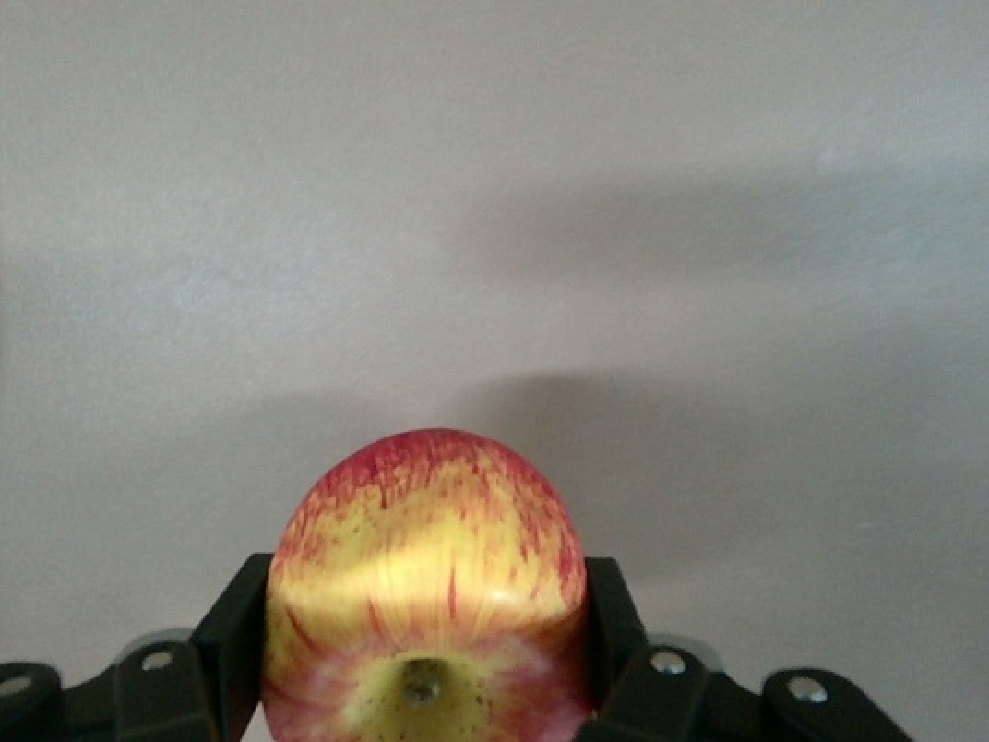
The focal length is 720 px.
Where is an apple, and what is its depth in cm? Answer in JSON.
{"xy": [427, 628], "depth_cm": 12.5}
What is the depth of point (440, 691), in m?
0.137
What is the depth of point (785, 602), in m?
0.245
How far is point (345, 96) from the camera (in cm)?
23.3
